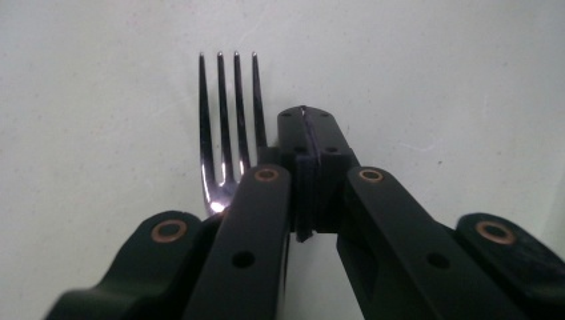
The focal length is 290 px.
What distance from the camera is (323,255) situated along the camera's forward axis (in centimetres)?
10.7

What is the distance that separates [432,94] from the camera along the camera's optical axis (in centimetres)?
12.6

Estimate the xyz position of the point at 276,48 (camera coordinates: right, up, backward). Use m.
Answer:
(-0.002, 0.043, -0.111)

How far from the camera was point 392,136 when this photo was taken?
0.12m

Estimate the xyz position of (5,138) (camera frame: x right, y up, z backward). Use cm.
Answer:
(-8.4, 0.7, -8.7)

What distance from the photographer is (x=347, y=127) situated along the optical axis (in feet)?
0.38

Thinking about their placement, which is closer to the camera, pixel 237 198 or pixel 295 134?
pixel 237 198

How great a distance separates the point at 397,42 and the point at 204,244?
115mm

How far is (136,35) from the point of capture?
0.323ft

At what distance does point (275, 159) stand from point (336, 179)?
0.060 feet

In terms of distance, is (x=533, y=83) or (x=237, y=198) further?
(x=533, y=83)

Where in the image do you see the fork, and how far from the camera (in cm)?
(224, 135), 10.2 cm

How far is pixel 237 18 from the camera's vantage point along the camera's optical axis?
0.11 m

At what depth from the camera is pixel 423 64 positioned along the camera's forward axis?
0.415 feet

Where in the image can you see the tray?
[432,80]

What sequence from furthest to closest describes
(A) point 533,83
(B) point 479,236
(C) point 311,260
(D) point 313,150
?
(A) point 533,83
(C) point 311,260
(D) point 313,150
(B) point 479,236

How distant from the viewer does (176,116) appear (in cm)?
9.9

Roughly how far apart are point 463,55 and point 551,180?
7.4cm

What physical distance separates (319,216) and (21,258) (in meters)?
0.09
